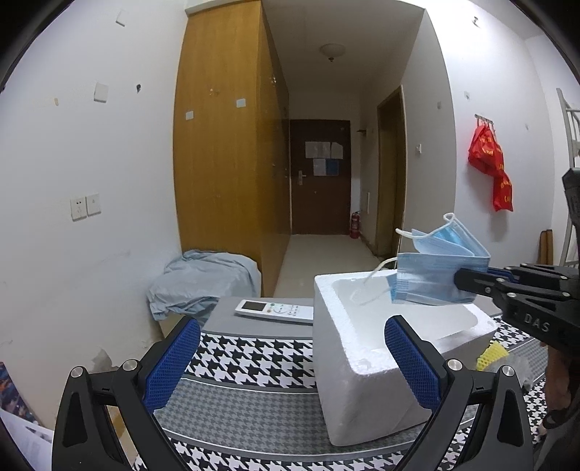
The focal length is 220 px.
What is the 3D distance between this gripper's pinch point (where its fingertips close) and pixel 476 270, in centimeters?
15.5

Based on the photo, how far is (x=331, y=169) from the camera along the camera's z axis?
3548mm

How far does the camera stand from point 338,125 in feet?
10.77

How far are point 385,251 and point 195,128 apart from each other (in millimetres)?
2579

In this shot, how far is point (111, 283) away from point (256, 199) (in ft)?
3.11

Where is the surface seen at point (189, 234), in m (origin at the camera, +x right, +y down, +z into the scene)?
(-0.698, -0.123, 1.419)

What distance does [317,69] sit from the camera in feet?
7.25

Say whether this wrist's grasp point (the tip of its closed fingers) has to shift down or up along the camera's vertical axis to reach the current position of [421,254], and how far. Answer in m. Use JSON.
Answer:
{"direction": "up", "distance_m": 0.033}

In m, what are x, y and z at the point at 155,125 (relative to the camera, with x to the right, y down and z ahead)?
(-0.807, -0.750, 0.987)

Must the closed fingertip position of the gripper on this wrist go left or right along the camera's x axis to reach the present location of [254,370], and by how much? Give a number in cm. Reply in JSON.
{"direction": "left", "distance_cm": 6.0}

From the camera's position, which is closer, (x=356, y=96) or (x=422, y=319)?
(x=422, y=319)

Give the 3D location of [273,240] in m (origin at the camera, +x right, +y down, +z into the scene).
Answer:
(-0.158, -0.100, 1.958)

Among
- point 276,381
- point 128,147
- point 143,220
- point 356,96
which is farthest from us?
point 356,96

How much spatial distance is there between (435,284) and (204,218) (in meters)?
1.42

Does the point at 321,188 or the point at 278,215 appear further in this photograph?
the point at 321,188

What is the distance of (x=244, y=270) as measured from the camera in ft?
4.26

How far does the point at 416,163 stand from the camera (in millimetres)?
1593

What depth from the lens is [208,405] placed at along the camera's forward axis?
24.8 cm

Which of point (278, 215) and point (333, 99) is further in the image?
point (333, 99)

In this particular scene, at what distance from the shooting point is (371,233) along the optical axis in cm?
304.1

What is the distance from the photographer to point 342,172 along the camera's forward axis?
11.645 feet

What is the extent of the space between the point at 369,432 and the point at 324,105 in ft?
13.31

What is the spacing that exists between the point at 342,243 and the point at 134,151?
3062 millimetres

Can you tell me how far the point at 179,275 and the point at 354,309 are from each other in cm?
115.7

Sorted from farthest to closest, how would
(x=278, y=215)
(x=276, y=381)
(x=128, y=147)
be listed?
(x=278, y=215)
(x=128, y=147)
(x=276, y=381)

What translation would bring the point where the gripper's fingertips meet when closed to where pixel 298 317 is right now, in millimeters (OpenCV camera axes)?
(14, 99, 314)

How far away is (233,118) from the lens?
1.15m
